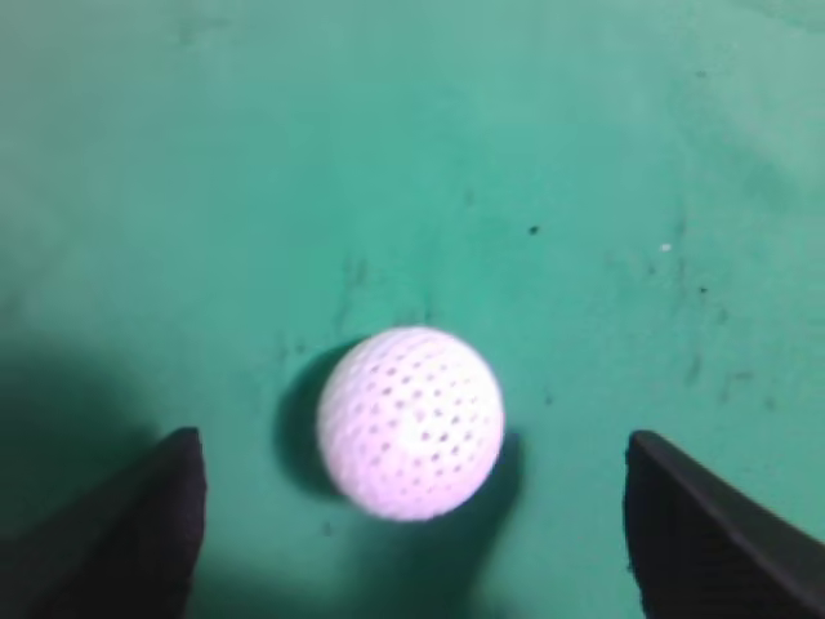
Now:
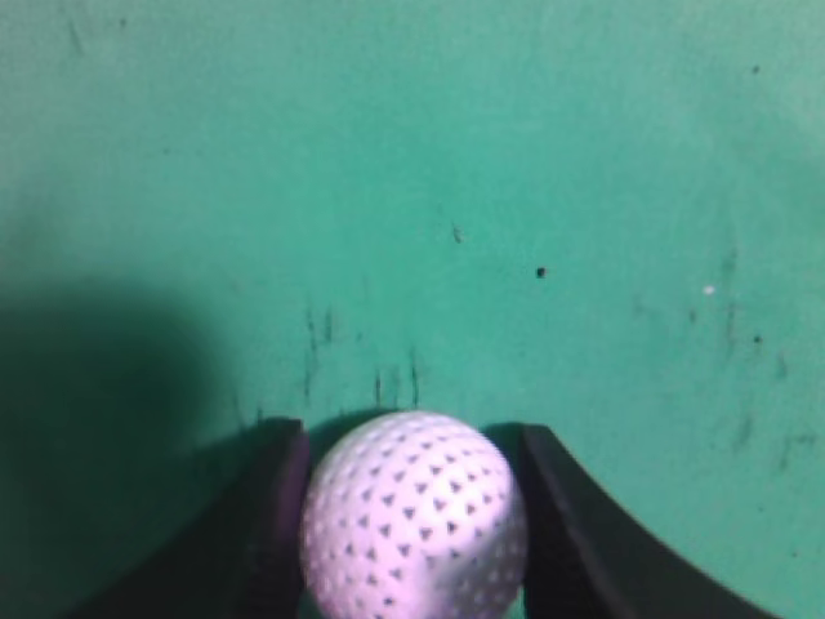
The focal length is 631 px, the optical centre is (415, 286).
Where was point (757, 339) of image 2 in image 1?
[702, 290]
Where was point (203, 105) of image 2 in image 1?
[270, 88]
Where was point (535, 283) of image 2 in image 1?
[527, 239]
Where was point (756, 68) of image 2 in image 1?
[701, 73]
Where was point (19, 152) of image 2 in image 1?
[122, 121]
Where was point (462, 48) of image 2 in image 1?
[475, 50]
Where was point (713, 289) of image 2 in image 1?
[668, 247]
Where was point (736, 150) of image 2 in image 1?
[686, 136]
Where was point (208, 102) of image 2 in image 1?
[275, 86]
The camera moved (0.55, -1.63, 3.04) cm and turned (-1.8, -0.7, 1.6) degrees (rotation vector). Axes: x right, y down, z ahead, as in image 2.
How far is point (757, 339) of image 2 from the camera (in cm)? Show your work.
Match in image 1: (702, 290)
Lens distortion: small
Without the rotation = (702, 290) rotated by (1.8, 0.7, -1.6) degrees = (711, 262)
Disparity in y = 262 - 339 = -77 px
Pixels from centre = 262 - 286 = -24 px
Depth = (focal length * move down - pixels from centre * move ahead) / disparity = (631 * (-1.63) - (-24) * 3.04) / (-77) = (-1028.53 - (-72.96)) / (-77) = -955.57 / (-77) = 12.4 cm
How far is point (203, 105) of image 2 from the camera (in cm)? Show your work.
Match in image 1: (270, 88)
Lens distortion: small
Without the rotation = (270, 88) rotated by (1.8, 0.7, -1.6) degrees = (271, 71)
Disparity in x = 271 - 203 = 68 px
Pixels from centre = 271 - 415 = -144 px
Depth = (focal length * move right - pixels from centre * move ahead) / disparity = (631 * 0.55 - (-144) * 3.04) / 68 = (347.05 - (-437.76)) / 68 = 784.81 / 68 = 11.5 cm
